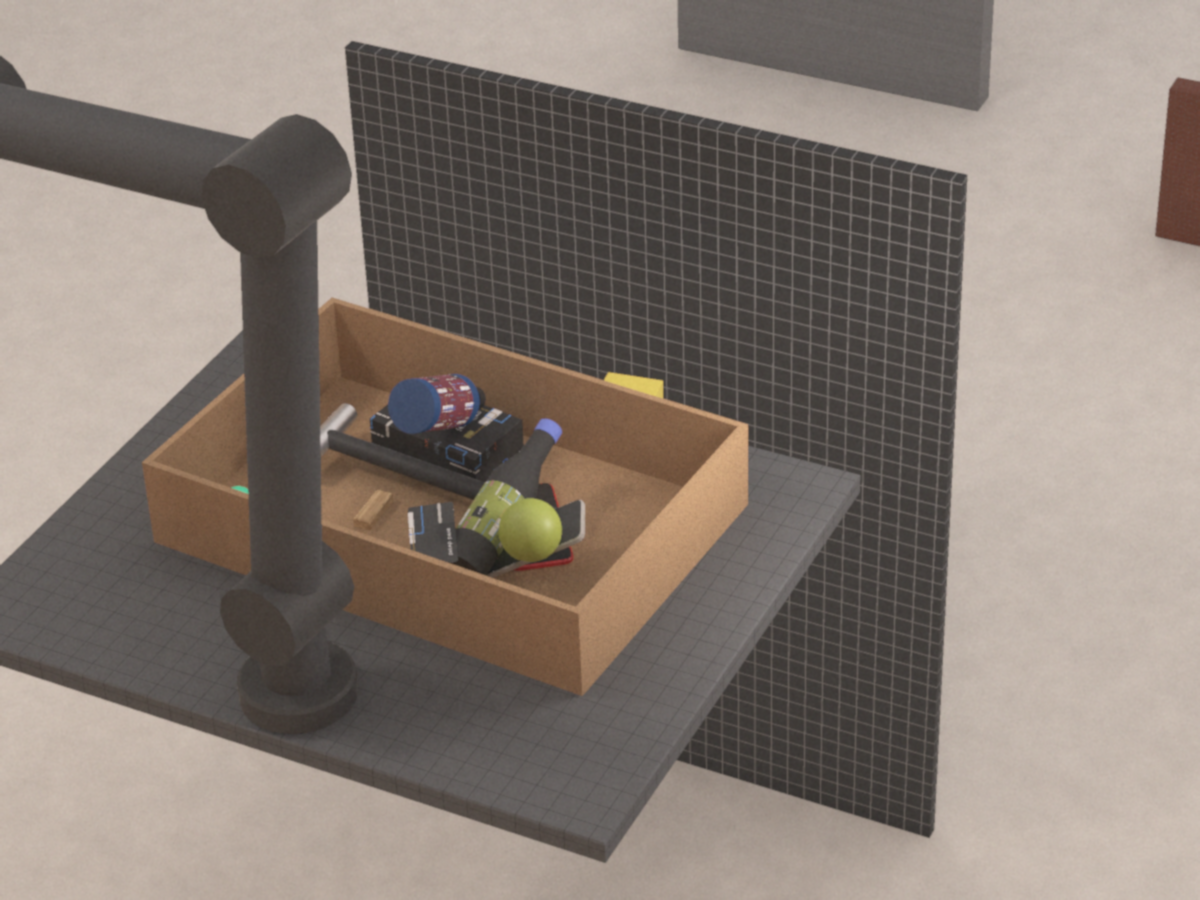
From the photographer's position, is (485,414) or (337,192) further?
(485,414)

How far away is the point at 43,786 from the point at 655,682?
151.2 cm

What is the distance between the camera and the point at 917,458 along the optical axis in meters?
3.950

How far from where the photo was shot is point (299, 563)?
314.9 cm

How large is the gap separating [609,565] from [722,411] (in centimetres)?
63.0

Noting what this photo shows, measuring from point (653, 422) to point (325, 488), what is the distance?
1.361 feet

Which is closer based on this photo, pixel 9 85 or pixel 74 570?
pixel 9 85

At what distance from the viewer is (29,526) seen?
501.9 cm

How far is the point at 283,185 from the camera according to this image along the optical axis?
2.822 meters

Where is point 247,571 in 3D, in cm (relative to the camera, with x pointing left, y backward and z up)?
(41.9, -348.7, -14.4)

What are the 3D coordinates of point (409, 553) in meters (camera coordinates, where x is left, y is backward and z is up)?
(0.216, -3.322, -0.117)

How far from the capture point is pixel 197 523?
11.437ft

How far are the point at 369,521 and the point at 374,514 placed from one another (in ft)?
0.046

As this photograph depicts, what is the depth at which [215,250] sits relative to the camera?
571.2cm

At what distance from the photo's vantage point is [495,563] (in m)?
3.461

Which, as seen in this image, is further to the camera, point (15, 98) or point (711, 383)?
point (711, 383)

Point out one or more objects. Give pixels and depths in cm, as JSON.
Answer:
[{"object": "bottle", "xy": [434, 403], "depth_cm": 349.6}]

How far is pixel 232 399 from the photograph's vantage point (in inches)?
141.64
